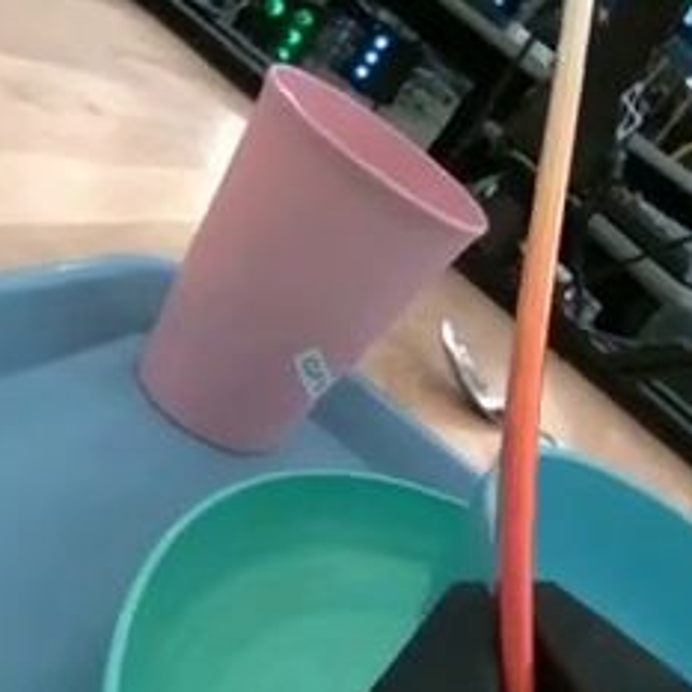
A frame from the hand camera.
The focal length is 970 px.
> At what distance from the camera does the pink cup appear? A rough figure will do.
27 centimetres
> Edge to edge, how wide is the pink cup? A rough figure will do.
6 centimetres
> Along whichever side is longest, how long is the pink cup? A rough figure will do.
12 centimetres
